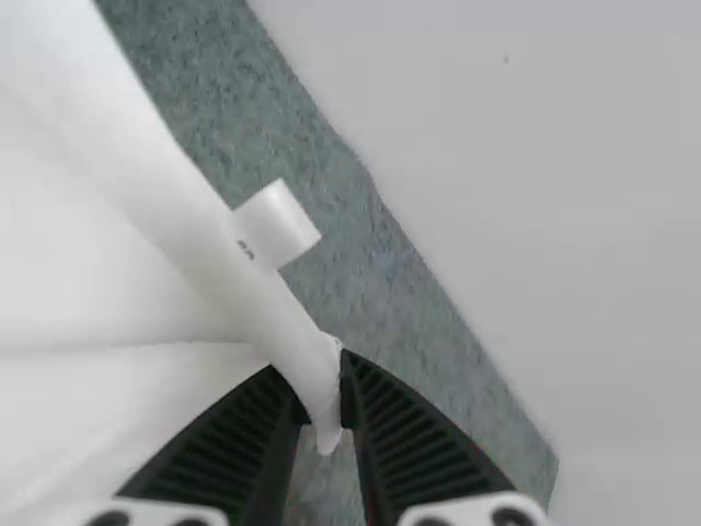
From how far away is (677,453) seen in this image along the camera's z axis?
1.408 ft

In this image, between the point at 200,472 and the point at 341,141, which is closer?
the point at 200,472

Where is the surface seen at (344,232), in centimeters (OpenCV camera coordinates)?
(-1.2, -2.2, 35.4)

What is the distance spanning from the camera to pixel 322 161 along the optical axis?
350mm

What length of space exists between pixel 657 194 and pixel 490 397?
0.239 metres

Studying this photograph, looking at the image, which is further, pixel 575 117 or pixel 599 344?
pixel 599 344

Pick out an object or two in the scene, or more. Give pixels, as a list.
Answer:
- small label [274, 226]
- white shirt [133, 330]

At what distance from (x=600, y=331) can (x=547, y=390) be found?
99mm

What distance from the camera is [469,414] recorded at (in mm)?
439

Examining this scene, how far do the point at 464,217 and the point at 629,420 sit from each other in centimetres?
24.3

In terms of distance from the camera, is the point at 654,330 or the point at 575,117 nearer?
the point at 575,117

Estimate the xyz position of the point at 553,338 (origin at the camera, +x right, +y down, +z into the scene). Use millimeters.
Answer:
(168, 65, 433)

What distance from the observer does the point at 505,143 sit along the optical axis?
34.8 centimetres

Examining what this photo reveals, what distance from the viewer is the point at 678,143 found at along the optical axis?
0.969ft

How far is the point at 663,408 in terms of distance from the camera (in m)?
0.419

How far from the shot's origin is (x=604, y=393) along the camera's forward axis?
1.454ft

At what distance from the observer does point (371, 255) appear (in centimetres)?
37.3

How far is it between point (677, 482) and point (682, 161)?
11.47 inches
